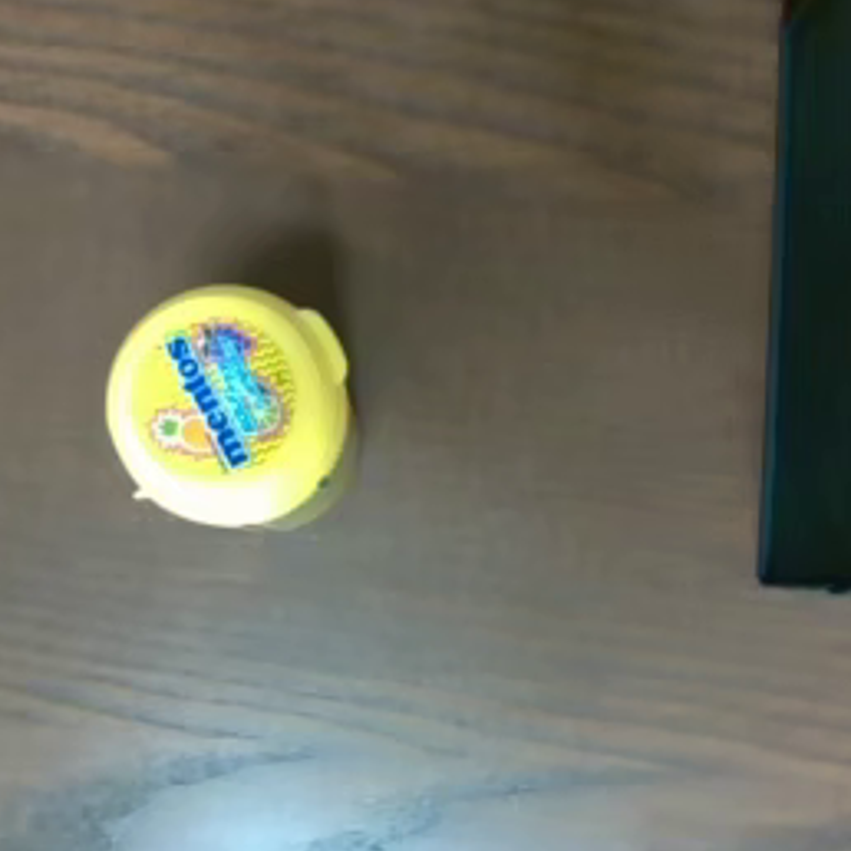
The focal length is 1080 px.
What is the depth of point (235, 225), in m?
0.341
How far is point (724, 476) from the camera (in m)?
0.338
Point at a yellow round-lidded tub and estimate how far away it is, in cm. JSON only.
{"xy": [232, 407], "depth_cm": 24.5}
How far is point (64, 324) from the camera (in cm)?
34.0
